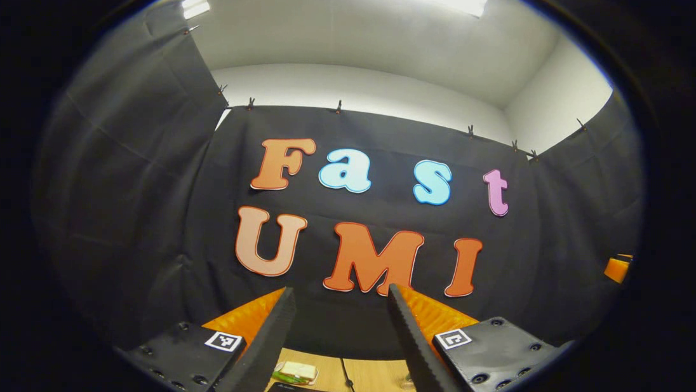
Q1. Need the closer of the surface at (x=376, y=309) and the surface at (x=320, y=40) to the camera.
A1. The surface at (x=376, y=309).

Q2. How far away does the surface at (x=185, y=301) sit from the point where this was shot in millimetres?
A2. Approx. 541 mm.

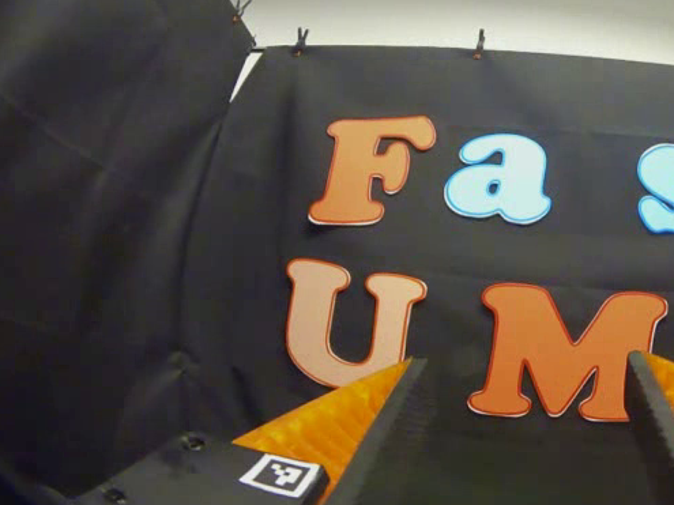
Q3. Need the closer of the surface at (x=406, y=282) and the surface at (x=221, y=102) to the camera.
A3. The surface at (x=406, y=282).

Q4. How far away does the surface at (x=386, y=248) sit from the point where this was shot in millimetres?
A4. Approx. 881 mm.

